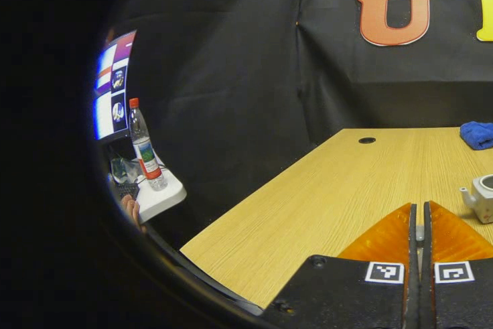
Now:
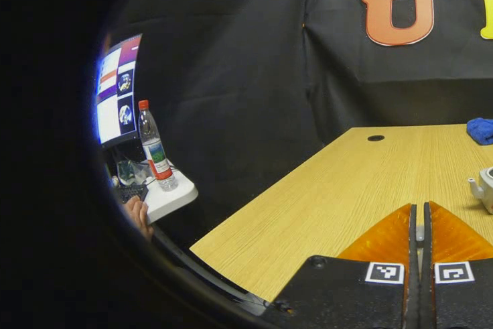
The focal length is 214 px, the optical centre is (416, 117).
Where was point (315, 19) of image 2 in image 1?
[309, 17]
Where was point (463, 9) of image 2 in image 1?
[460, 9]
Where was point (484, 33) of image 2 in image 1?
[480, 34]
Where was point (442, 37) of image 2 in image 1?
[437, 38]
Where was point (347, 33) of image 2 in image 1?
[341, 32]
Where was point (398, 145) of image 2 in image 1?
[389, 147]
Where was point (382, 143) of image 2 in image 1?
[373, 145]
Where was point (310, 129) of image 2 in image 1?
[301, 129]
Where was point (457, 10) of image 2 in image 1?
[453, 11]
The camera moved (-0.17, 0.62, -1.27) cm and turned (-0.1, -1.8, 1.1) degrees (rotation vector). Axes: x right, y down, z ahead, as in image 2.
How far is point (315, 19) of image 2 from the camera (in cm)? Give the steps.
In image 1: (309, 17)
Lens distortion: too large to triangulate
Depth ≈ 73.0 cm
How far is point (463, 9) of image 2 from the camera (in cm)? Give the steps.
In image 1: (460, 9)
Lens distortion: too large to triangulate
Depth ≈ 69.4 cm
